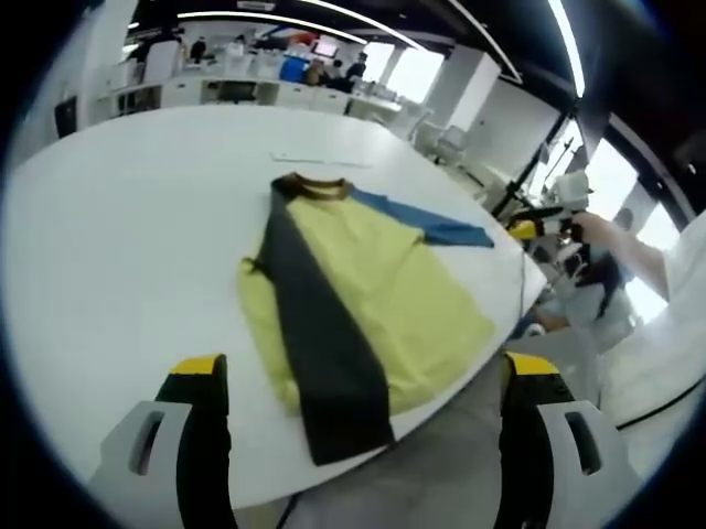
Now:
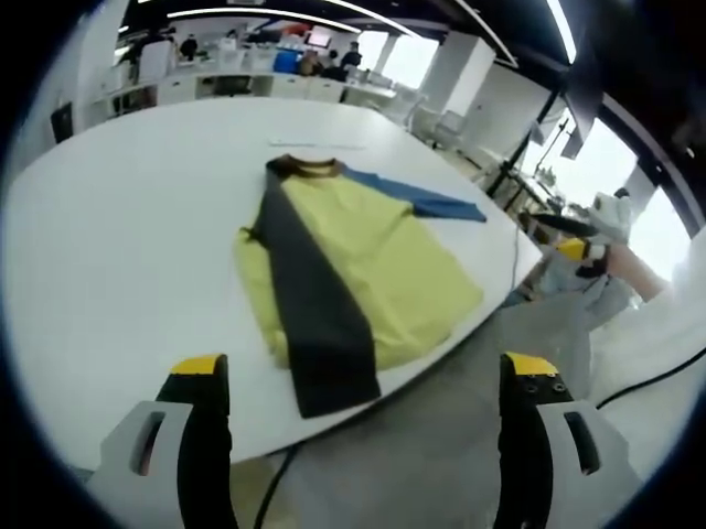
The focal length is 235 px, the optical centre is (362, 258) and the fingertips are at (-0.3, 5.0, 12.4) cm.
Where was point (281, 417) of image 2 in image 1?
[293, 464]
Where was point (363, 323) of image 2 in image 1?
[377, 369]
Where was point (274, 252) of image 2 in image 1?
[280, 287]
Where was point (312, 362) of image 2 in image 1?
[326, 411]
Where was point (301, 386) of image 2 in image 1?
[314, 435]
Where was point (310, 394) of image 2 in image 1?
[324, 442]
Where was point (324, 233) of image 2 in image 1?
[334, 264]
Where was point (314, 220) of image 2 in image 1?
[323, 250]
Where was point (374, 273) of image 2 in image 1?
[386, 309]
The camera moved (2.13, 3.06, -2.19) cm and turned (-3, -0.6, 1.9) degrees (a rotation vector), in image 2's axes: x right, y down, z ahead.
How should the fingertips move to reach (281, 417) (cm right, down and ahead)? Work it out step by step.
In image 1: (293, 464)
Lens distortion: too large to triangulate
Depth: about 17.4 cm
Right of the camera: about -7.6 cm
Down from the camera: about 15.0 cm
Offset = (right, down, depth) - fingertips = (-7.6, 15.0, 17.4) - (-0.3, 5.0, 12.4) = (-7.3, 10.0, 5.0) cm
Would closing now pinch that exact spot? no
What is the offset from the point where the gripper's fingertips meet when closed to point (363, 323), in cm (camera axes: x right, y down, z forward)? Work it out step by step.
In image 1: (377, 369)
Lens distortion: too large to triangulate
Depth: about 25.7 cm
Right of the camera: about 0.1 cm
Down from the camera: about 7.3 cm
Offset = (right, down, depth) - fingertips = (0.1, 7.3, 25.7) - (-0.3, 5.0, 12.4) = (0.4, 2.3, 13.3) cm
Would closing now pinch that exact spot? no
